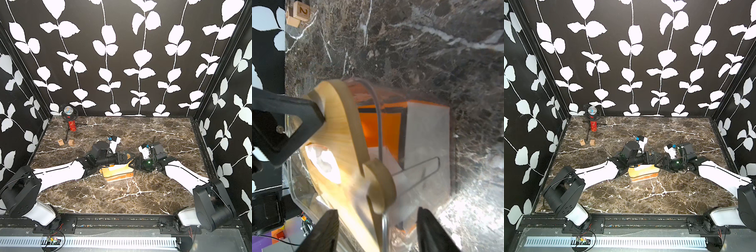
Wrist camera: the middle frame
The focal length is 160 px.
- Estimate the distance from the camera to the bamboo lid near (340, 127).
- roughly 0.086 m
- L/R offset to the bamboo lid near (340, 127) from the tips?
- 0.020 m to the left
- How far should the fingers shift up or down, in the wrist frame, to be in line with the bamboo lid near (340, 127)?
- 0.049 m up
